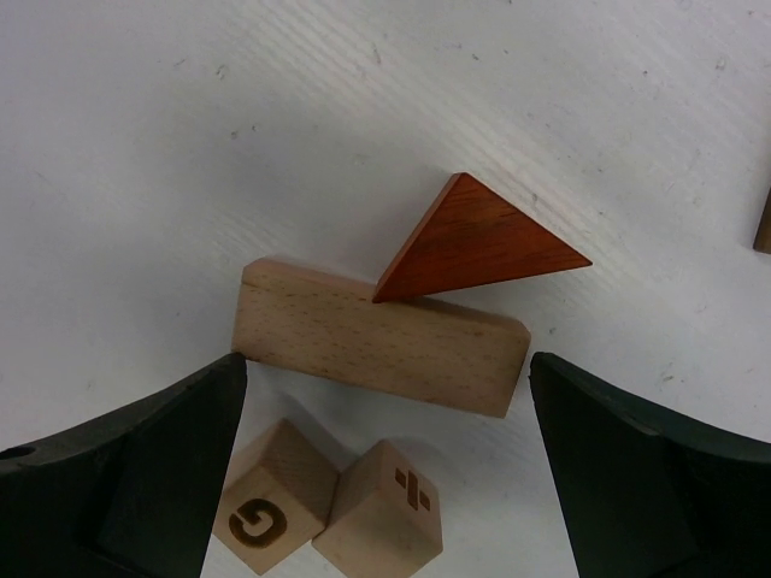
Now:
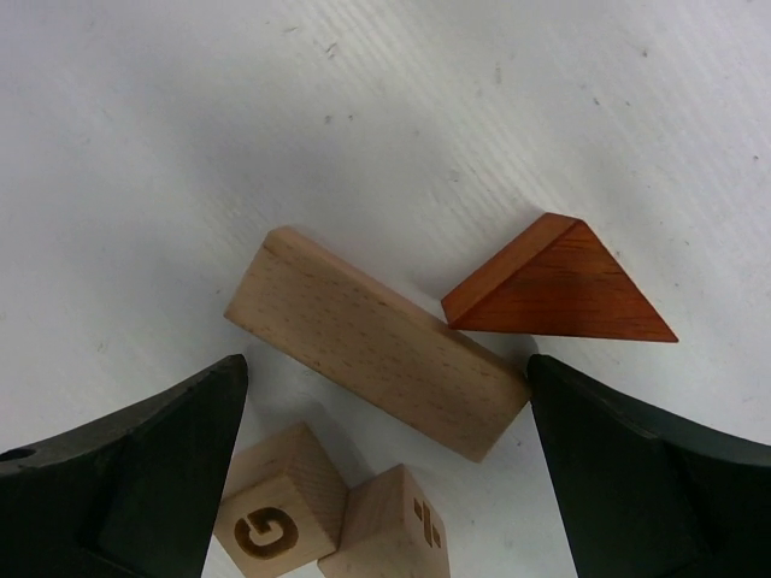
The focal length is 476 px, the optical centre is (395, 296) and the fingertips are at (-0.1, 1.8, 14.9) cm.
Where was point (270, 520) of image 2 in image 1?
[259, 511]
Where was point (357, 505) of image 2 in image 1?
[345, 484]
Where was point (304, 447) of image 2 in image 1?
[283, 439]
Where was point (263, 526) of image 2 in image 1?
[253, 518]
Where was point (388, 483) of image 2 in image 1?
[371, 459]
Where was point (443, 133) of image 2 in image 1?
[340, 121]
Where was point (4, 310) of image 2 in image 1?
out of view
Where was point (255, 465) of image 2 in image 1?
[245, 459]
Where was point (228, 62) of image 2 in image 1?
[134, 104]
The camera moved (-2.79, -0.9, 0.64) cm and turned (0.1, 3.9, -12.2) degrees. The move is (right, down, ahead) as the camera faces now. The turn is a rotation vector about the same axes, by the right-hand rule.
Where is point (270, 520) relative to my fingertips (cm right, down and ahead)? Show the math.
In image 1: (259, 511)
Lens distortion: small
Corrected for the turn = (259, 511) rotated by (-0.1, -3.9, 12.2) degrees = (179, 480)
Disparity in x = 179 - 270 = -91 px
Pixels from centre = 179 - 395 = -216 px
Depth = (focal length * move right - pixels from centre * move ahead) / disparity = (476 * (-2.79) - (-216) * 0.64) / (-91) = (-1328.04 - (-138.24)) / (-91) = -1189.8 / (-91) = 13.1 cm
Right of the camera = (x - centre x) * depth / focal length = (270 - 395) * 13.1 / 476 = -3.4 cm
Down from the camera = (y - centre y) * depth / focal length = (520 - 296) * 13.1 / 476 = 6.2 cm
Offset = (right, down, depth) - fingertips = (-3.4, 6.2, 13.1) - (-0.1, 1.8, 14.9) = (-3.3, 4.4, -1.8) cm
Between the fingers? maybe
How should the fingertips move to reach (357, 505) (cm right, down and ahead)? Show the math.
In image 1: (345, 484)
Lens distortion: small
Corrected for the turn = (345, 484) rotated by (-0.1, -3.9, 12.2) degrees = (273, 469)
Disparity in x = 273 - 357 = -84 px
Pixels from centre = 273 - 395 = -122 px
Depth = (focal length * move right - pixels from centre * move ahead) / disparity = (476 * (-2.79) - (-122) * 0.64) / (-84) = (-1328.04 - (-78.08)) / (-84) = -1249.96 / (-84) = 14.9 cm
Right of the camera = (x - centre x) * depth / focal length = (357 - 395) * 14.9 / 476 = -1.2 cm
Down from the camera = (y - centre y) * depth / focal length = (505 - 296) * 14.9 / 476 = 6.5 cm
Offset = (right, down, depth) - fingertips = (-1.2, 6.5, 14.9) - (-0.1, 1.8, 14.9) = (-1.1, 4.7, 0.0) cm
Between the fingers? no
